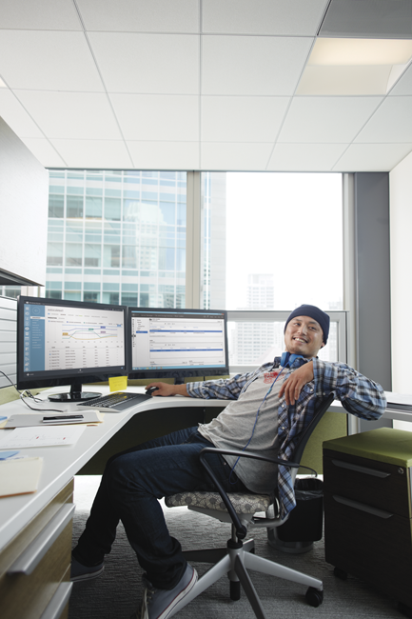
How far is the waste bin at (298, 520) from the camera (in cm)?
165.1
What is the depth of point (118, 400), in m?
1.50
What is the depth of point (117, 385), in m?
1.75
